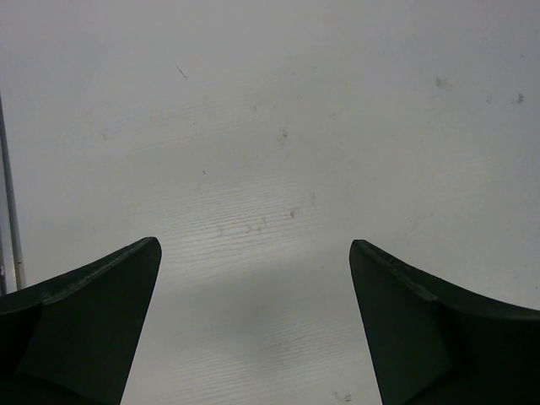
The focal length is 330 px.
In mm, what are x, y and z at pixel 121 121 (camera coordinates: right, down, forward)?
(-155, -92, 351)

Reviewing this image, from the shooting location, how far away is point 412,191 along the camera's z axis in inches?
13.97

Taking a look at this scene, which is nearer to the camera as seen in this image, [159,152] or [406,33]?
[159,152]

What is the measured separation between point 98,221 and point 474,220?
398mm

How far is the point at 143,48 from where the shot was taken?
36.4 cm

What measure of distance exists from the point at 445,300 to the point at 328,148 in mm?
293

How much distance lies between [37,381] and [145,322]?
0.893ft

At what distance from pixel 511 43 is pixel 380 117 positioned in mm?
189

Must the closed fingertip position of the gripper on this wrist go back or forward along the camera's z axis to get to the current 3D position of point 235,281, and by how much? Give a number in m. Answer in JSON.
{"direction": "forward", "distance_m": 0.184}

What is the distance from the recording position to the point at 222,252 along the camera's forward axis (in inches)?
13.26

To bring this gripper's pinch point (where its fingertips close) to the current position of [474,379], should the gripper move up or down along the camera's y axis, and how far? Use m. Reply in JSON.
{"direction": "down", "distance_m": 0.018}

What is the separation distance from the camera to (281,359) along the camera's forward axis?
325 mm

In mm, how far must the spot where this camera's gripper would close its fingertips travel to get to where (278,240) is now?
193

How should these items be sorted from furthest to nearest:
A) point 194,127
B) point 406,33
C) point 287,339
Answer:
point 406,33, point 194,127, point 287,339

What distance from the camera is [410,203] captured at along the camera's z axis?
0.353 metres

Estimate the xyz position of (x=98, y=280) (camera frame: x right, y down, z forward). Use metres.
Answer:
(-0.050, 0.021, 0.096)

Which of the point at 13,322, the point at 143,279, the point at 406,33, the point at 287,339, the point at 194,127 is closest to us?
the point at 13,322

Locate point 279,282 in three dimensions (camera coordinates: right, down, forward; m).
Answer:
(0.013, 0.075, 0.335)

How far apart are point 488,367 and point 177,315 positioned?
304mm

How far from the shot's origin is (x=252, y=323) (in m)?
0.328

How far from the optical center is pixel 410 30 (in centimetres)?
38.2

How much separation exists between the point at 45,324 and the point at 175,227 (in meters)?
0.269

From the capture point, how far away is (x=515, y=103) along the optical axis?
37.5 cm

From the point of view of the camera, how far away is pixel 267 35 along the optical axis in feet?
1.224

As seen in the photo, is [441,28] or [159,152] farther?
[441,28]

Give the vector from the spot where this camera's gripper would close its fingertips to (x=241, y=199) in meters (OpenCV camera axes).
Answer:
(-0.021, -0.026, 0.196)

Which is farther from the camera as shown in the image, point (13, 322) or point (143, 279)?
point (143, 279)
